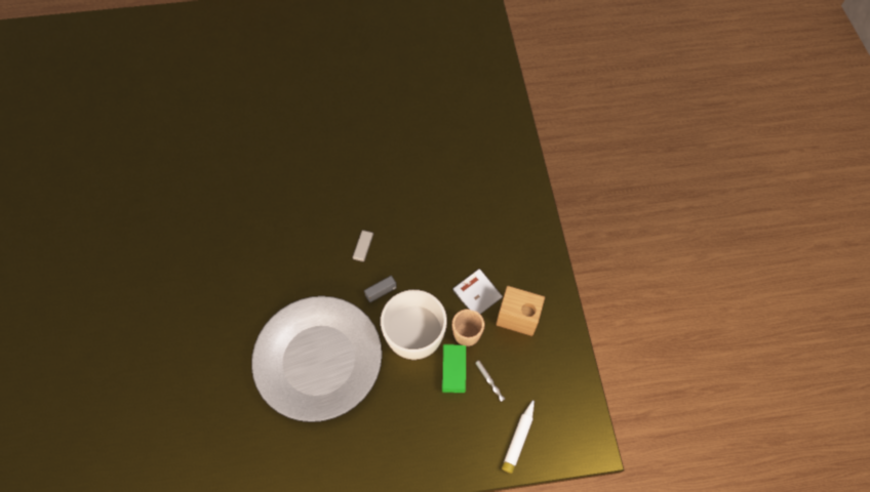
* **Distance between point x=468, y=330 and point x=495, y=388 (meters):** 0.106
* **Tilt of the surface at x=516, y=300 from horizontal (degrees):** 1
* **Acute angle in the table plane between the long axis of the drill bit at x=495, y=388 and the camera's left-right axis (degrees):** 58
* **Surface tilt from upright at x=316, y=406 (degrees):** 65
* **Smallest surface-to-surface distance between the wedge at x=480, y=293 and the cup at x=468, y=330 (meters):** 0.013
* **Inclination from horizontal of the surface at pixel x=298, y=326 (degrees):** 21
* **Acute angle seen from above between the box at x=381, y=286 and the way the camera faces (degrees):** 58
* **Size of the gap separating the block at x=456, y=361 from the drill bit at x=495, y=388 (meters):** 0.017
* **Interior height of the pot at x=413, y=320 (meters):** 0.049
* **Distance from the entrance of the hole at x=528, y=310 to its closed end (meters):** 0.014
